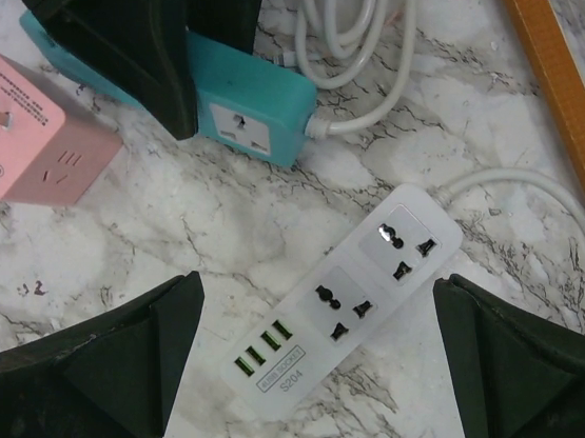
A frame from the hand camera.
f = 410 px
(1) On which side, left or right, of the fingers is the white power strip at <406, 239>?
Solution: I'd say right.
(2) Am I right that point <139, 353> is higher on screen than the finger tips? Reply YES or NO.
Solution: NO.
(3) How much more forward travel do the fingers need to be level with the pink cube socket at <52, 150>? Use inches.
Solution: The pink cube socket at <52, 150> is 3.6 in ahead.
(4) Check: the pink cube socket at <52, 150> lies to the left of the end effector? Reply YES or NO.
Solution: YES
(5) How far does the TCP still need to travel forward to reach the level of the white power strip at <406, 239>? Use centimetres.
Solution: 6.4 cm in the pointing direction.
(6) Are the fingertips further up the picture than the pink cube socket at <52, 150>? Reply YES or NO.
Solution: NO.
